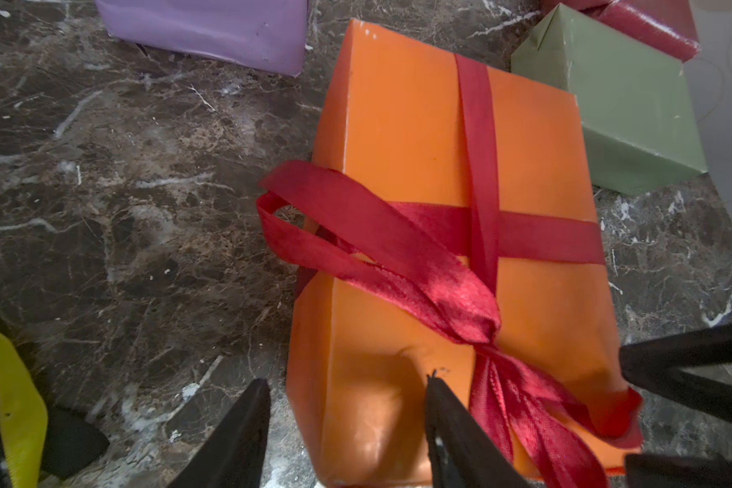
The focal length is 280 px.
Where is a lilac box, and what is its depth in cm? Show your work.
Location: (235, 22)
Edge pixels: (107, 29), (306, 29)
Size in the image = 306 - 107 = 199 px
Actual size ≈ 13.7 cm
Distance = focal length * actual size / size in the image = 280 * 13.7 / 199 = 19.3 cm
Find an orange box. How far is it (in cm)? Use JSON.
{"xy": [364, 354], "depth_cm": 9.5}
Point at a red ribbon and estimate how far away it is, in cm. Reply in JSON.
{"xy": [415, 274], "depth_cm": 9.5}
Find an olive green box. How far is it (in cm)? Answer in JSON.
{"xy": [625, 80], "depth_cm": 26.9}
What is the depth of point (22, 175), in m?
0.172
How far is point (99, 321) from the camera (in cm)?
16.6
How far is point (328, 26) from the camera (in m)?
0.265
